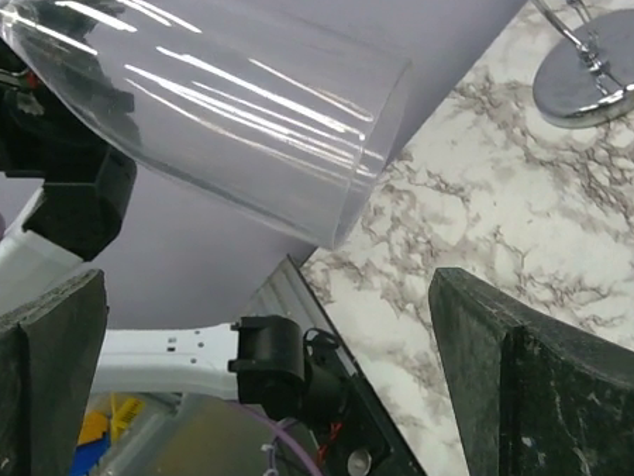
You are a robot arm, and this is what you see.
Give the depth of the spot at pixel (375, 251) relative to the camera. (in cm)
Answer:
72.9 centimetres
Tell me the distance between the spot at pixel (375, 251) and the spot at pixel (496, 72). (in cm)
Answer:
28.8 centimetres
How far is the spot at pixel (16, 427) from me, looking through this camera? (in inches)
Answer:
3.8 inches
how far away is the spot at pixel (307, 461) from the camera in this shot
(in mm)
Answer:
599 millimetres
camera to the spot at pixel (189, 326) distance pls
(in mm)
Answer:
881 millimetres
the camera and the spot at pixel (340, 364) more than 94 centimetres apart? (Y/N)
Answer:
N
